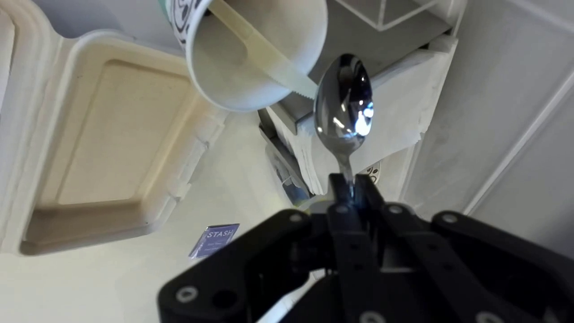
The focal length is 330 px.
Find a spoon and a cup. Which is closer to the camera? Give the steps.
Spoon: pixel (343, 107), depth ≈ 17.9 cm
Cup: pixel (219, 76), depth ≈ 21.5 cm
Compare the depths: 17.9 < 21.5
Closer to the camera: spoon
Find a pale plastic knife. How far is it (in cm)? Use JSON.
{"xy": [265, 51], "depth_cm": 21.7}
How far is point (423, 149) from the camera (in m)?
0.473
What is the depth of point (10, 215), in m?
0.257
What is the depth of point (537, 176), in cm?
32.9
